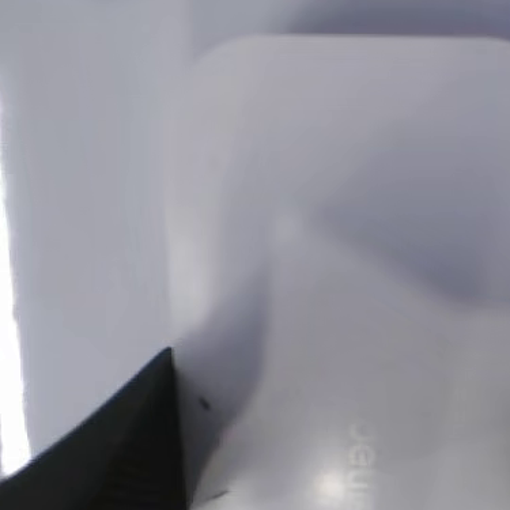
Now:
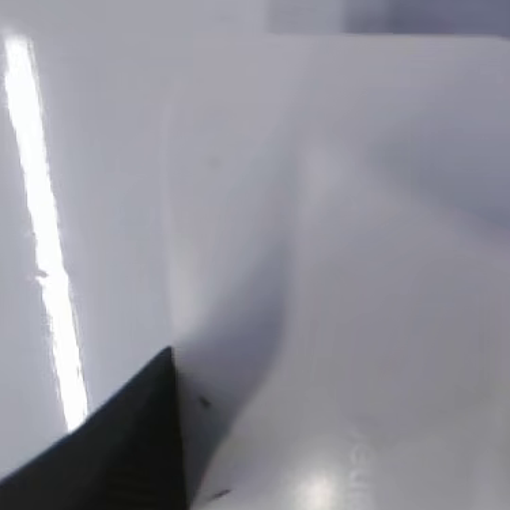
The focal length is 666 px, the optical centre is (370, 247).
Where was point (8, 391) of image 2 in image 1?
out of view
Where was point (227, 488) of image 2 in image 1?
moved
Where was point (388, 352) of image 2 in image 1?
out of view
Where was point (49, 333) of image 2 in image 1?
out of view
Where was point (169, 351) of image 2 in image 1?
on the gripper
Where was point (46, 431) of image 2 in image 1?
out of view
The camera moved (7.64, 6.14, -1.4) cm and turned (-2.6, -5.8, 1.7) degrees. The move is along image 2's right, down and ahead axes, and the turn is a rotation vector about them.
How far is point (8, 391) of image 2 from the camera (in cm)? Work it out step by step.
Match in image 1: out of view, so can't triangulate
Depth by eye ≈ 18.3 cm
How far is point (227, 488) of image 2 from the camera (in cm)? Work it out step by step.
Match in image 1: it moved, so can't triangulate
Depth by eye ≈ 10.9 cm
